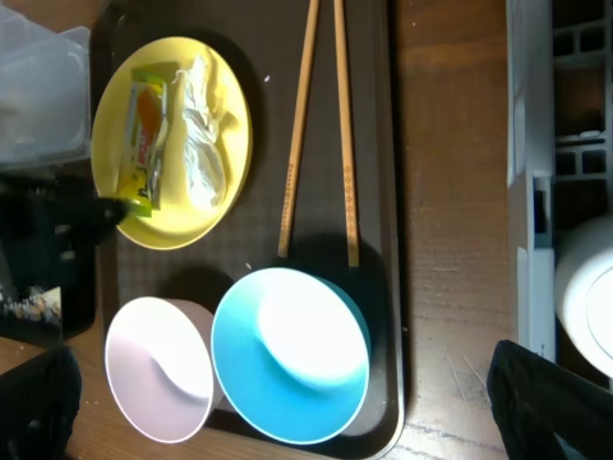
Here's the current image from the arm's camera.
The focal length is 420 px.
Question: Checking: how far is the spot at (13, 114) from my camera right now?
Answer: Roughly 345 millimetres.

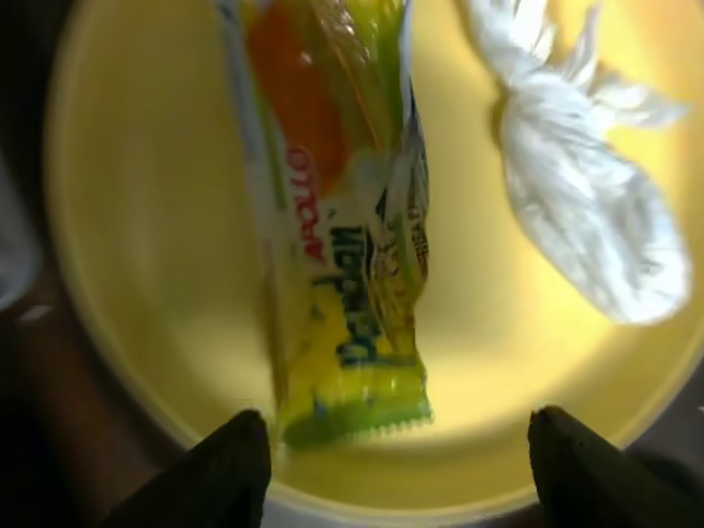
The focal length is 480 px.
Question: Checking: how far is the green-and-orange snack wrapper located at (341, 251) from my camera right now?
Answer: Roughly 131 millimetres.

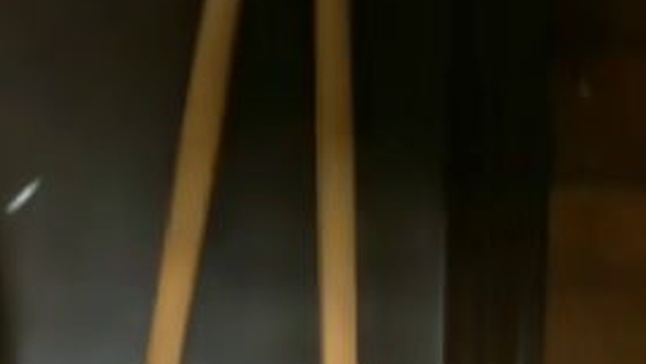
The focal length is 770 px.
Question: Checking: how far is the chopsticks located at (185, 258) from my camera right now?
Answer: Roughly 154 millimetres.

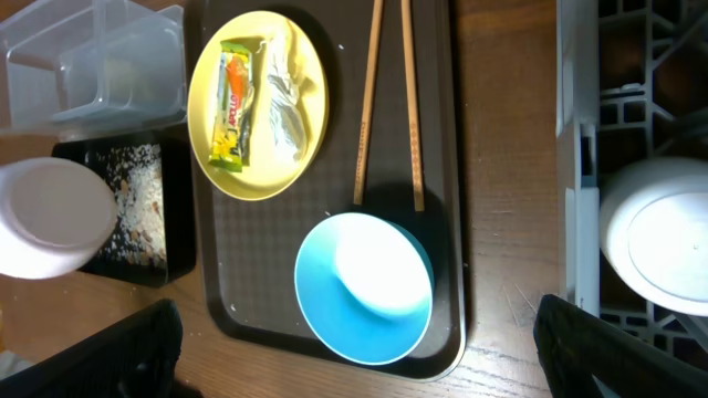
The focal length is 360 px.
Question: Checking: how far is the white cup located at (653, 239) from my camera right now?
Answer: Roughly 147 millimetres.

